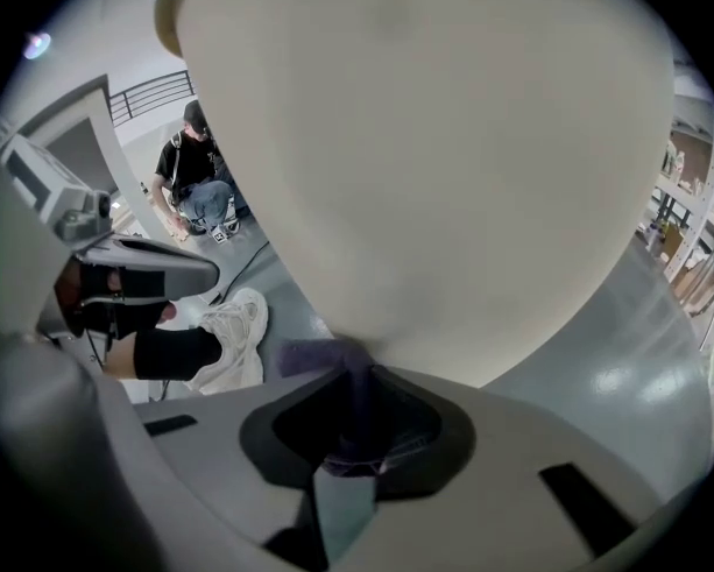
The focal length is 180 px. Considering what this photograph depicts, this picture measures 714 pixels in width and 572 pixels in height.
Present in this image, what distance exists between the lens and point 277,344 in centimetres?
34.6

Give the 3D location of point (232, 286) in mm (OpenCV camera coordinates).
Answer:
(-431, 2, 533)

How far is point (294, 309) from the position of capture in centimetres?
40.6

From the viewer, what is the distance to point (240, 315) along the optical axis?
34.6cm

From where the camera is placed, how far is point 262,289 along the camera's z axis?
1.575 ft

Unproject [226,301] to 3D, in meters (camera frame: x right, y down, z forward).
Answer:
(-0.410, 0.050, 0.477)

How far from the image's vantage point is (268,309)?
421mm

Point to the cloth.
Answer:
(323, 358)

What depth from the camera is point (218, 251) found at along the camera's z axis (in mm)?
834

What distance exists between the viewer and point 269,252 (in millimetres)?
643

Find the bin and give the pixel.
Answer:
(426, 162)

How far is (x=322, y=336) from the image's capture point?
1.151 ft
